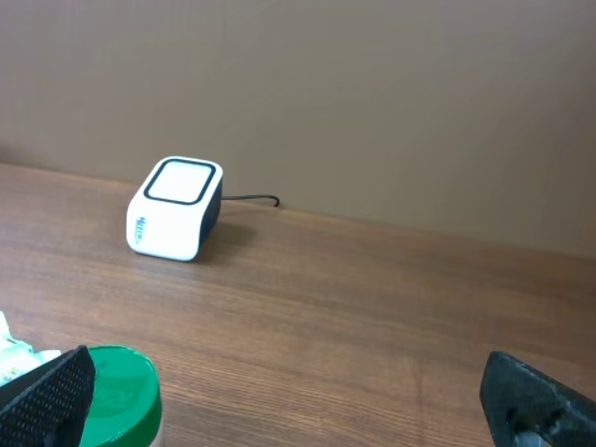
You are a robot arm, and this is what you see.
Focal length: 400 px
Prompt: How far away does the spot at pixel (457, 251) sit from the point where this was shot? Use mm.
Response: About 572 mm from the camera.

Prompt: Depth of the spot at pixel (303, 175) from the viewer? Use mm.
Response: Maybe 618 mm.

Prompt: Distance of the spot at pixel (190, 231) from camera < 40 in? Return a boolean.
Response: true

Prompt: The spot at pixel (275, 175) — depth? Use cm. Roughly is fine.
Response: The depth is 62 cm.

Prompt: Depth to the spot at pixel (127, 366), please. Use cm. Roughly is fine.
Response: It's 22 cm away.

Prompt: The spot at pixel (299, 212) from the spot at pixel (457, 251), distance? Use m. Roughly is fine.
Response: About 0.24 m.

